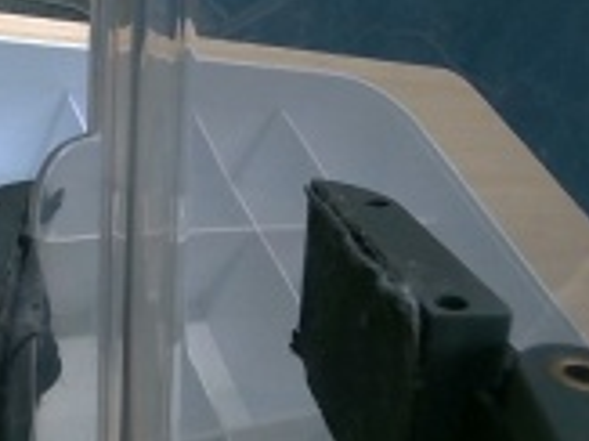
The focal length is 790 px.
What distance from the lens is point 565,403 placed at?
71 millimetres

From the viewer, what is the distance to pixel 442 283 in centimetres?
8.3

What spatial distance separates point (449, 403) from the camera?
0.079 meters

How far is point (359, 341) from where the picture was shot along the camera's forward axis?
90mm

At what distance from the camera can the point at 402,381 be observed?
80 millimetres

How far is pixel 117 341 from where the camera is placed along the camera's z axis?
0.107 m

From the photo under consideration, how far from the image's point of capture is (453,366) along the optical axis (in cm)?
7.8

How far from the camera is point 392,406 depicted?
3.25 inches

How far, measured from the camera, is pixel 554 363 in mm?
77
